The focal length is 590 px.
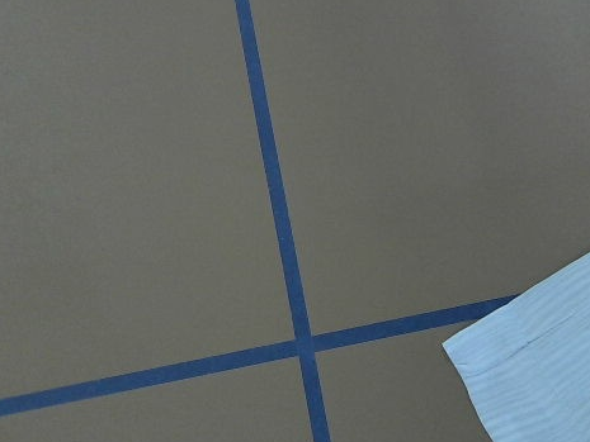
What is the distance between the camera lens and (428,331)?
0.361 m

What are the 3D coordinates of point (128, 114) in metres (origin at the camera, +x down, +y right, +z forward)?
(-0.072, -0.111, 0.402)

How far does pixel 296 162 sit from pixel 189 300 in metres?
0.111

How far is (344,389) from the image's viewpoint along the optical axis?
358 mm

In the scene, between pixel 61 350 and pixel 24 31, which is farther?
pixel 24 31

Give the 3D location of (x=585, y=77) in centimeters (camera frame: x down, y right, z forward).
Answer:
(-9.7, 19.6, 38.2)

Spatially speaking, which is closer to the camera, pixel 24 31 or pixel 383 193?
pixel 383 193

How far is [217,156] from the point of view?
392 millimetres

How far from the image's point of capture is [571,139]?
14.79 inches

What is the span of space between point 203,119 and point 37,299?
155mm

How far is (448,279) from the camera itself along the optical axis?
0.366 m

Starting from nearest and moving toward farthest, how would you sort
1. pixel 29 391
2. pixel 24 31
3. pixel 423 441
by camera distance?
pixel 423 441 < pixel 29 391 < pixel 24 31

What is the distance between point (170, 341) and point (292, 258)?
3.53 inches

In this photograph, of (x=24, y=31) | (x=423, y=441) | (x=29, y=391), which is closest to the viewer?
(x=423, y=441)

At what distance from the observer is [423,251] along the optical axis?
370 millimetres

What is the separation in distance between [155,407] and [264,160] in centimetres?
16.6

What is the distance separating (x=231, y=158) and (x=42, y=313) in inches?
5.98

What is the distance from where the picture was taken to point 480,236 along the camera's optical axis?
36.9cm

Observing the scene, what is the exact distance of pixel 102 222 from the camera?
15.34 inches

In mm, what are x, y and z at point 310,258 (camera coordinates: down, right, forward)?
(24, 10, 375)

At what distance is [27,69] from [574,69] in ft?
1.225

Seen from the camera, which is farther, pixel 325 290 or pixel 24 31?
pixel 24 31

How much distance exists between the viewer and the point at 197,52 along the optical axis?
407mm
